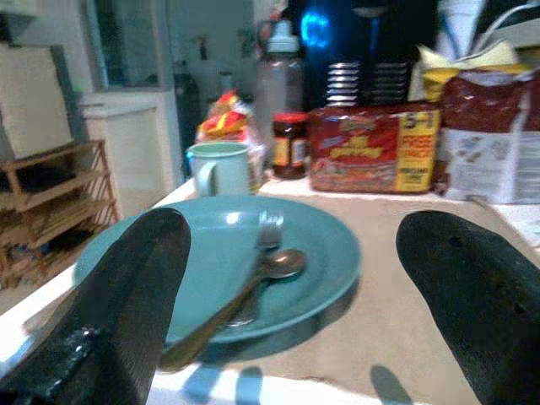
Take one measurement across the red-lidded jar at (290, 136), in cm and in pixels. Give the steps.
Physical span ~ 10.7 cm
Opposite edges: (290, 112), (290, 178)
Span in pixels = 178 - 112 = 66 px
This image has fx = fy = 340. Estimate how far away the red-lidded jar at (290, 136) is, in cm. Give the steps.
Distance from the camera = focal length * physical span / span in pixels = 340 * 10.7 / 66 = 55.1 cm
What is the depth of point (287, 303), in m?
0.251
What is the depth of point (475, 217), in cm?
40.7
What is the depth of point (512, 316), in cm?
6.1
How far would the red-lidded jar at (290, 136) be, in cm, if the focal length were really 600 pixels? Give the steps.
Distance from the camera = focal length * physical span / span in pixels = 600 * 10.7 / 66 = 97.3 cm
